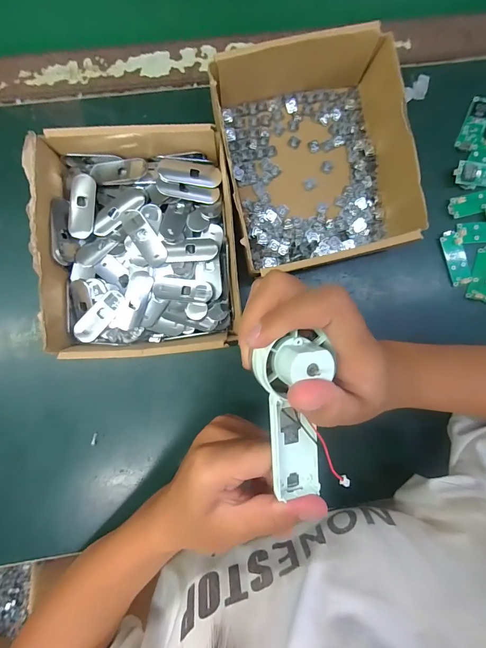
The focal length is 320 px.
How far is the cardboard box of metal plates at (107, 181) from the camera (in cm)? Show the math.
Opposite edges: (130, 125), (130, 357)
Actual size ≈ 18.8 cm
Size in the image = 357 − 125 = 232 px
Distance = focal length × actual size / size in the image = 320 × 18.8 / 232 = 25.9 cm
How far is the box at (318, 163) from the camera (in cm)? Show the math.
Opposite edges: (294, 35), (343, 260)
Actual size ≈ 19.1 cm
Size in the image = √((343 − 294)² + (260 − 35)²) = 230 px
Distance = focal length × actual size / size in the image = 320 × 19.1 / 230 = 26.6 cm
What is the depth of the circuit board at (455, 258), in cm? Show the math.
Opposite edges: (448, 230), (463, 285)
Actual size ≈ 5.3 cm
Size in the image = √((463 − 448)² + (285 − 230)²) = 57 px
Distance = focal length × actual size / size in the image = 320 × 5.3 / 57 = 29.8 cm
